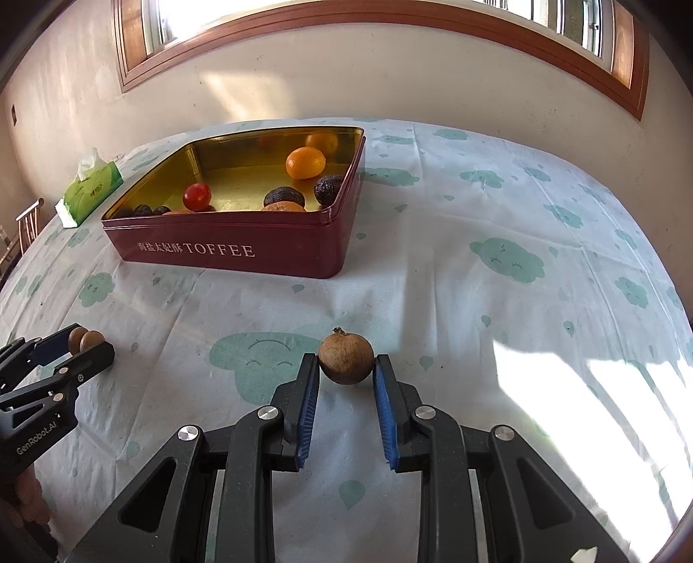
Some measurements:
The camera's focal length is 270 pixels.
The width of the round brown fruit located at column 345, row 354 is 2.4 centimetres.
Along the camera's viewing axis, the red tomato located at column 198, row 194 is 22.2 centimetres out.
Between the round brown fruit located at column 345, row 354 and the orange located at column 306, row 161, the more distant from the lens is the orange.
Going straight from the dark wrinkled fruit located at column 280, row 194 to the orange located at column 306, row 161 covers 7.9 centimetres.
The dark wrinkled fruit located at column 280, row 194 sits 19.0 centimetres from the camera.
